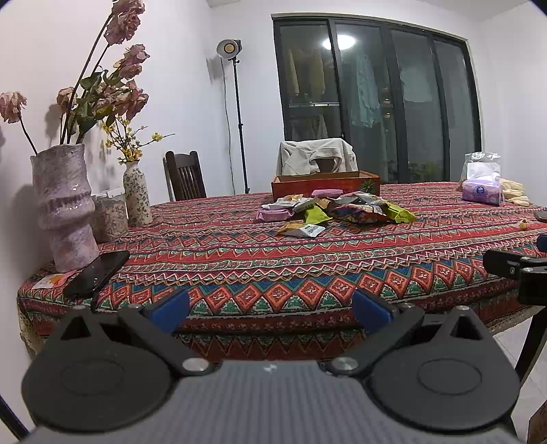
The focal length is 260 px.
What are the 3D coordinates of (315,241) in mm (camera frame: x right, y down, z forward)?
(75, 24, 440)

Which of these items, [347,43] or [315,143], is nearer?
[315,143]

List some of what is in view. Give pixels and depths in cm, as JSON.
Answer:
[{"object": "dark phone", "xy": [97, 268], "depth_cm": 36.8}, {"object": "jar", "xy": [109, 215], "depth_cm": 54.8}, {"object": "small floral vase", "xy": [137, 196], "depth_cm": 65.7}, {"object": "open red cardboard box", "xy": [325, 183], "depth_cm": 72.2}, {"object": "patterned tablecloth", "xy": [260, 260], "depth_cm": 38.3}, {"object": "tall pink vase", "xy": [65, 208], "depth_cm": 34.9}]

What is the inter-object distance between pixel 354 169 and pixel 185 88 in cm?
118.9

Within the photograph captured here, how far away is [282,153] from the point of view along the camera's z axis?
1618 millimetres

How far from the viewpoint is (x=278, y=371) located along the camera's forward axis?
0.057m

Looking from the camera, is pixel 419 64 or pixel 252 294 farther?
pixel 419 64

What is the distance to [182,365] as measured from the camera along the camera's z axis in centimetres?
5.7

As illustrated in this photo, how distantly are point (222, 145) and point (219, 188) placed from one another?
0.393m

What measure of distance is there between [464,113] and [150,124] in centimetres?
308.7

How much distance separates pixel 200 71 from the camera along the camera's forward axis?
158.9cm

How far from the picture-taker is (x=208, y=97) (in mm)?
1759

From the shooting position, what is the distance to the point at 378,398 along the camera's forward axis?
0.043 m

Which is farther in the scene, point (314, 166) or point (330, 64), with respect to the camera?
point (330, 64)

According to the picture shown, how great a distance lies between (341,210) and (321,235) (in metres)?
0.105

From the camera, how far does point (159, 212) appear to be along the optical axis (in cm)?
84.1

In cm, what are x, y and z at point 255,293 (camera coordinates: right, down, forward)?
(-1.9, 7.6, 29.1)

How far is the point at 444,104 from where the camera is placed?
203.9cm
